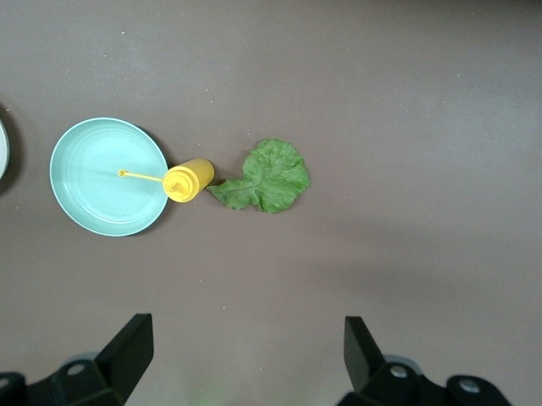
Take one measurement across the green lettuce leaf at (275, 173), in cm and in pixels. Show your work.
Actual size ≈ 14.1 cm
Opposite edges: (234, 208), (298, 155)
Size in pixels = √((298 − 234)² + (208 − 155)²) = 83 px
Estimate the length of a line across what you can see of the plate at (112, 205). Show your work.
Actual size ≈ 19.9 cm
Opposite edges: (108, 117), (108, 235)
Size in pixels = 235 − 117 = 118 px
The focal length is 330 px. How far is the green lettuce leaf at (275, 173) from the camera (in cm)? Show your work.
Distance from the camera = focal length × actual size / size in pixels = 330 × 14.1 / 83 = 56.1 cm
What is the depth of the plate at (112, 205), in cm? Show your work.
Distance from the camera = focal length × actual size / size in pixels = 330 × 19.9 / 118 = 55.7 cm
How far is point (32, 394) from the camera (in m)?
0.101
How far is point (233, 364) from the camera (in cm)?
64.0
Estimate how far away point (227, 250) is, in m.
0.591
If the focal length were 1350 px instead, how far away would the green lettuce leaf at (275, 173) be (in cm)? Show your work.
Distance from the camera = focal length × actual size / size in pixels = 1350 × 14.1 / 83 = 229.3 cm
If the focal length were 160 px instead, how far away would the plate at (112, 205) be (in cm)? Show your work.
Distance from the camera = focal length × actual size / size in pixels = 160 × 19.9 / 118 = 27.0 cm
